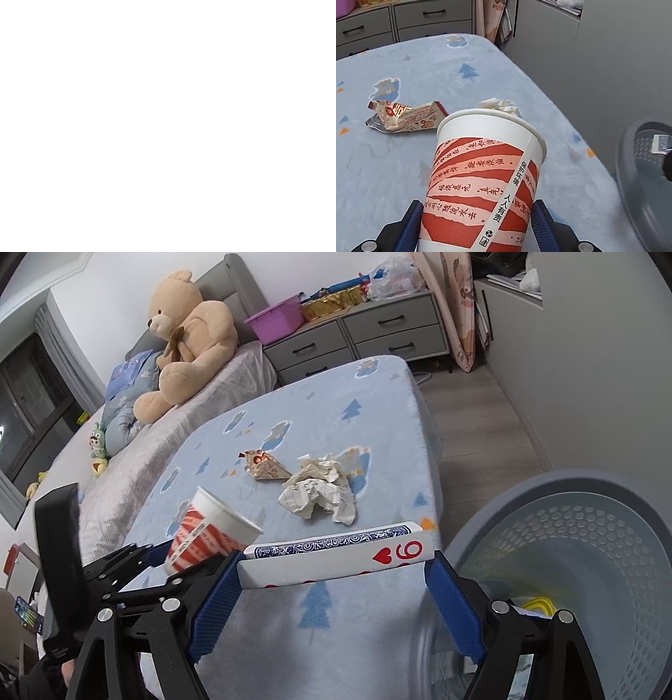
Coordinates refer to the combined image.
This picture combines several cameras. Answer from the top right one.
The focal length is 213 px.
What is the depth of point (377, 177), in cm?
21.7
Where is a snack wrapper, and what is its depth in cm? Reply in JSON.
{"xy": [407, 118], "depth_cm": 24.1}
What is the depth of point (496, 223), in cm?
8.9
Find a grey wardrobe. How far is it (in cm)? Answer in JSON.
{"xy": [631, 25], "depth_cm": 39.1}
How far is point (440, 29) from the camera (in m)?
1.078
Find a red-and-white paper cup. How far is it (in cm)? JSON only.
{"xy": [483, 190], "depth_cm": 9.3}
